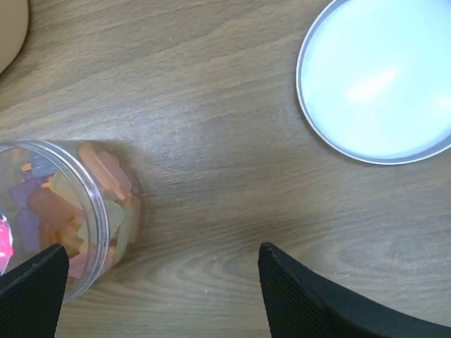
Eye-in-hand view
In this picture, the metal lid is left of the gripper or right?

right

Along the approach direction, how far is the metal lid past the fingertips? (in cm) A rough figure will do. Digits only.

9

